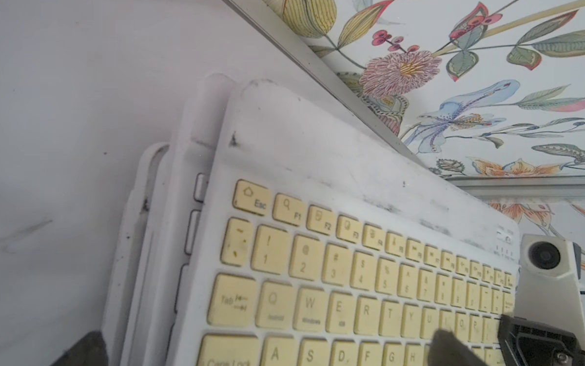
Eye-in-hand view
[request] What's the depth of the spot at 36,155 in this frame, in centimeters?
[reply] 10.5 centimeters.
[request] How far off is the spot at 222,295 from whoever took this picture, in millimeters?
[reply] 105 millimeters.
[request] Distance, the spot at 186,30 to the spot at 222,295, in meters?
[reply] 0.122 meters.
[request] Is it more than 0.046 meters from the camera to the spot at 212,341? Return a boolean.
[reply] True
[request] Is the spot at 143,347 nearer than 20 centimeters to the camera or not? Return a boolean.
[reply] True
